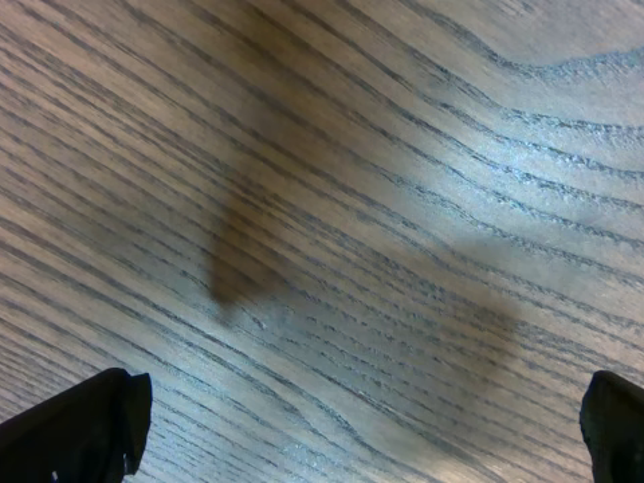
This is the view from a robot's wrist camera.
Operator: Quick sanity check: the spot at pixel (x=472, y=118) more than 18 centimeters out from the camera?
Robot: no
